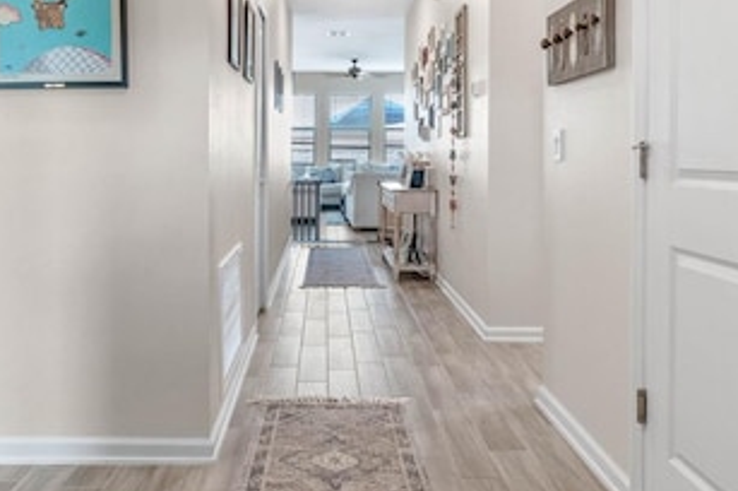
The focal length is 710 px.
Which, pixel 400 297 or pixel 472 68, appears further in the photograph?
pixel 400 297

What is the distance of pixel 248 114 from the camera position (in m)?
3.76

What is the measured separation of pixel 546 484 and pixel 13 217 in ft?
6.49

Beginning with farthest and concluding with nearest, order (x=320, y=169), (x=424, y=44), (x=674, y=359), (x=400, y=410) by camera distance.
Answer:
(x=320, y=169) → (x=424, y=44) → (x=400, y=410) → (x=674, y=359)

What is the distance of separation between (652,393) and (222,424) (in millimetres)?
1513

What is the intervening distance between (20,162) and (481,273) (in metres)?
2.78

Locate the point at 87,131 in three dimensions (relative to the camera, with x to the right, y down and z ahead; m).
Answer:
(-0.97, -0.40, 2.38)

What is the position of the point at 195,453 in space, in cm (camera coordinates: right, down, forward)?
(-60, 70, 253)

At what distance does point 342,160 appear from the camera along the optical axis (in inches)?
522

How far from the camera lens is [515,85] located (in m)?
4.08

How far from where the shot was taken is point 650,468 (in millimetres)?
2159

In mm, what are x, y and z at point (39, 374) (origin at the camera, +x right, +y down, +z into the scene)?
(-1132, 431, 2462)

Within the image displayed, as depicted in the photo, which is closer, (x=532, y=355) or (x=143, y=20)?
(x=143, y=20)

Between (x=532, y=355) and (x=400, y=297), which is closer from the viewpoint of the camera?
(x=532, y=355)

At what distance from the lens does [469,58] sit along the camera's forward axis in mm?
4576

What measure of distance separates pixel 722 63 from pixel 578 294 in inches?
45.3

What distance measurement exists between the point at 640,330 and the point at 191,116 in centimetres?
158

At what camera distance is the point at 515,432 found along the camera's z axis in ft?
9.43

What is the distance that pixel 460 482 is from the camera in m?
2.42

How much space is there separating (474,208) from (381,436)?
7.09 ft

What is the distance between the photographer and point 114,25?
7.54ft

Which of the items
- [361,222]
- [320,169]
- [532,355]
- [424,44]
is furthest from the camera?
[320,169]

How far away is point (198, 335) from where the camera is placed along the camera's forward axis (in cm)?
249
